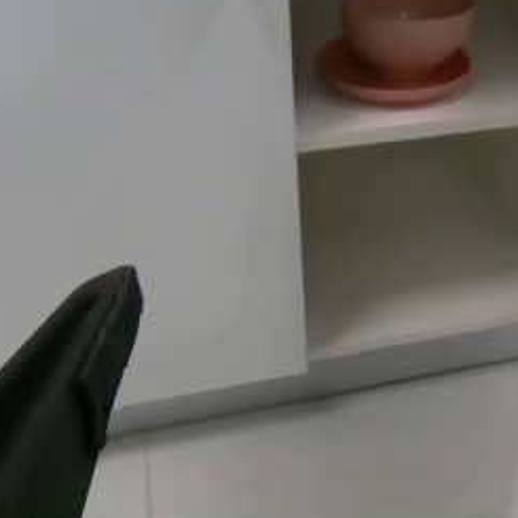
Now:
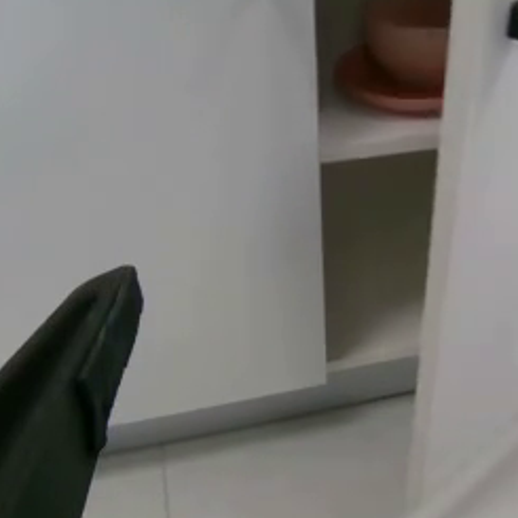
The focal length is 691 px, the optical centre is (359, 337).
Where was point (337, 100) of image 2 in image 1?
[315, 91]
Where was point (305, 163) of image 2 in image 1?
[284, 155]
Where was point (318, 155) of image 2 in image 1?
[295, 146]
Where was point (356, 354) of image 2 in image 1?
[337, 343]
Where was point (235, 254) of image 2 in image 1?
[214, 243]
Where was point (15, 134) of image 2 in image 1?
out of view
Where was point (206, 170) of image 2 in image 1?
[183, 158]
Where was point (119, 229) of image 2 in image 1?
[98, 216]
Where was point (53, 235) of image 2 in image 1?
[33, 222]
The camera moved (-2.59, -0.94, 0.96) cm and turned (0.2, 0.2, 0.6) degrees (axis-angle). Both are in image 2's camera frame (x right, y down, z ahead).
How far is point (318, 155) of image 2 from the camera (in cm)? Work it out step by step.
Match in image 1: (295, 146)
Lens distortion: small
Without the rotation = (295, 146) rotated by (-0.2, -0.2, -0.6) degrees = (291, 149)
Disparity in x = 291 - 318 = -27 px
Pixels from centre = 291 - 359 = -68 px
Depth = (focal length · move right - pixels from centre · move ahead) / disparity = (691 · (-2.59) - (-68) · 0.96) / (-27) = (-1789.69 - (-65.28)) / (-27) = -1724.41 / (-27) = 63.9 cm
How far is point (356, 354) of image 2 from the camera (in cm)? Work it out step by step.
Match in image 1: (337, 343)
Lens distortion: small
Without the rotation = (337, 343) rotated by (-0.2, -0.2, -0.6) degrees = (335, 346)
Disparity in x = 335 - 356 = -21 px
Pixels from centre = 335 - 359 = -24 px
Depth = (focal length · move right - pixels from centre · move ahead) / disparity = (691 · (-2.59) - (-24) · 0.96) / (-21) = (-1789.69 - (-23.04)) / (-21) = -1766.65 / (-21) = 84.1 cm
